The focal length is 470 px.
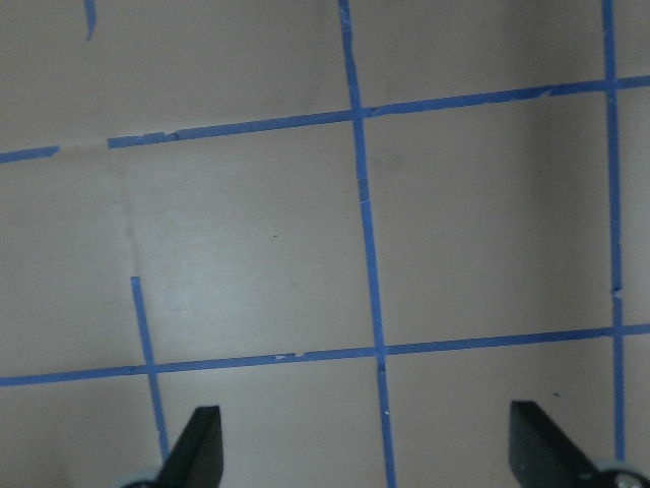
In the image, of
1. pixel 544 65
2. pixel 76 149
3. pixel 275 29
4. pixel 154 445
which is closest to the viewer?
pixel 544 65

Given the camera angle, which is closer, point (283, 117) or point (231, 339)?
point (283, 117)

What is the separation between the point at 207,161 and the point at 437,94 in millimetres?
240

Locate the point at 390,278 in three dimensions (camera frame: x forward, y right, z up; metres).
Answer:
(0.481, 0.065, -0.035)

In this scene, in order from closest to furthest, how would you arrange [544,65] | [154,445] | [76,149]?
[544,65], [76,149], [154,445]

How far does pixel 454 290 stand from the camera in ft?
1.552

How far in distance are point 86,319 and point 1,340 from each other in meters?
0.101

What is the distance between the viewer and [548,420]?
0.426 ft

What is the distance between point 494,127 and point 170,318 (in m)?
0.389

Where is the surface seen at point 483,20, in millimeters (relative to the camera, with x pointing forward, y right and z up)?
(432, 144, 204)

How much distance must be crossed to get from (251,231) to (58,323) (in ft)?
0.784

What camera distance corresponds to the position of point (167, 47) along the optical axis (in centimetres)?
47.8

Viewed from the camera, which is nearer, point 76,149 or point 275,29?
point 275,29

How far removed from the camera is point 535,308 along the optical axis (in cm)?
46.4

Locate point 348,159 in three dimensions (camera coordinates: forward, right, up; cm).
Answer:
(46.9, 2.2, 8.4)

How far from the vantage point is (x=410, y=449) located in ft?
1.661

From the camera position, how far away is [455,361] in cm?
48.3

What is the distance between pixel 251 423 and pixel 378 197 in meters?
0.284

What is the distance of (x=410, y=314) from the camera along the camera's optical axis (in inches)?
19.05

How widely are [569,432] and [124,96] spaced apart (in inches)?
22.45

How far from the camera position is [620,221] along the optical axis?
440 millimetres

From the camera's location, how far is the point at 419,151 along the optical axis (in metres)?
0.458

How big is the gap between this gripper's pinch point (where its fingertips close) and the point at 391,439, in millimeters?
382

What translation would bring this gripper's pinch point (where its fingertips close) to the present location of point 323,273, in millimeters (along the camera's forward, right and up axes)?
(332, -16, 26)

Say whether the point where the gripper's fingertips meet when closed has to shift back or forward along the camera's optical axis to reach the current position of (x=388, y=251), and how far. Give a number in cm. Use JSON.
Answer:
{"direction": "forward", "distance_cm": 31.8}

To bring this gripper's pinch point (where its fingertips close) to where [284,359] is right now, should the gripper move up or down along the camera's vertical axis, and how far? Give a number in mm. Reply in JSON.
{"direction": "down", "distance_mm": 67}
